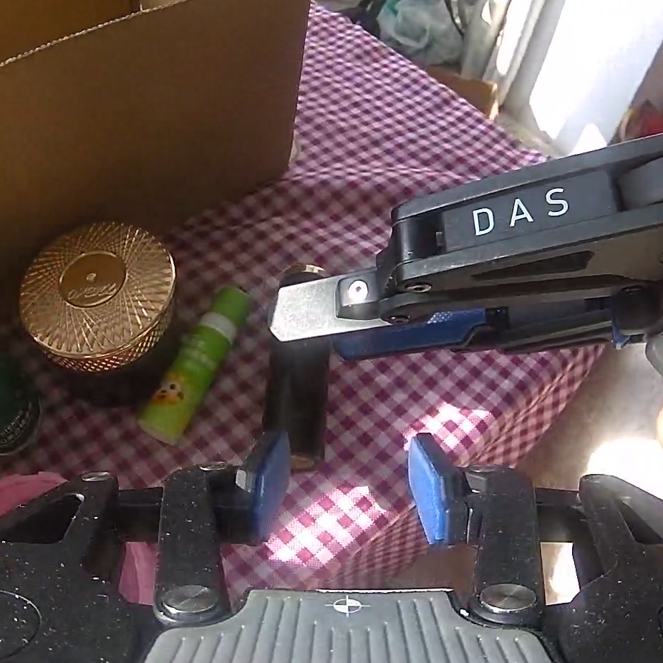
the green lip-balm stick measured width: 1.6 centimetres
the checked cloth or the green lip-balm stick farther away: The checked cloth
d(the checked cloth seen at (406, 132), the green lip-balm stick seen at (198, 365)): 18.7 centimetres
